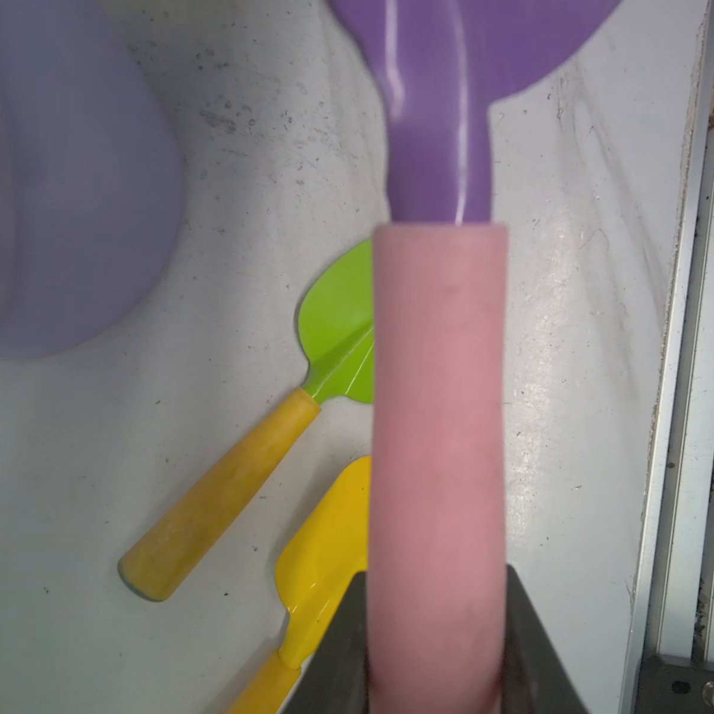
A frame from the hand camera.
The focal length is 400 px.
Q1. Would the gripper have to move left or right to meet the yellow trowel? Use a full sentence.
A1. To bring the tool in line with the yellow trowel, nudge it left.

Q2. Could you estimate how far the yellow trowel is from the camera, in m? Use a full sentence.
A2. The camera sees the yellow trowel at a depth of 0.200 m.

